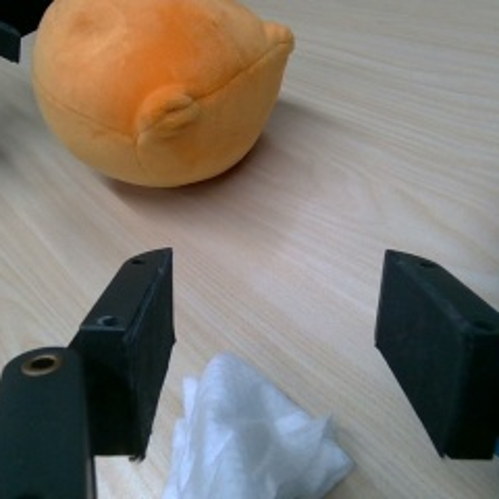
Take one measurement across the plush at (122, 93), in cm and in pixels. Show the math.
True span ≈ 12.6 cm
Edge pixels: (36, 93), (277, 93)
Span in pixels = 277 − 36 = 241 px
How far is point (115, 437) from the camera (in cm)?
7.5
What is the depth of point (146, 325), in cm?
7.8
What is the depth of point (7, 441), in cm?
5.1
